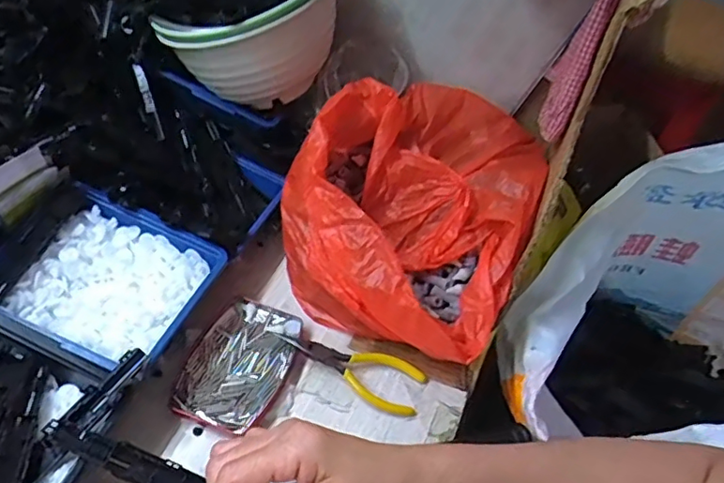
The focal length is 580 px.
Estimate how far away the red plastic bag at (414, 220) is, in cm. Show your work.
Opposite edges: (439, 84), (363, 337)
Actual span across the line of sight ≈ 24.0 cm
Apparent span = √((439 - 363)² + (337 - 84)²) = 264 px
Depth = focal length · actual span / apparent span = 580 · 24.0 / 264 = 52.7 cm
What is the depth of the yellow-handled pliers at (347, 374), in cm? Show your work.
Opposite edges: (265, 333), (413, 407)
Actual span across the line of sight ≈ 14.0 cm
Apparent span = √((413 - 265)² + (407 - 333)²) = 165 px
Depth = focal length · actual span / apparent span = 580 · 14.0 / 165 = 49.2 cm
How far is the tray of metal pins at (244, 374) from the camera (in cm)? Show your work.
Opposite edges: (267, 305), (207, 425)
Actual span across the line of sight ≈ 11.5 cm
Apparent span = √((267 - 207)² + (425 - 305)²) = 134 px
Depth = focal length · actual span / apparent span = 580 · 11.5 / 134 = 49.8 cm
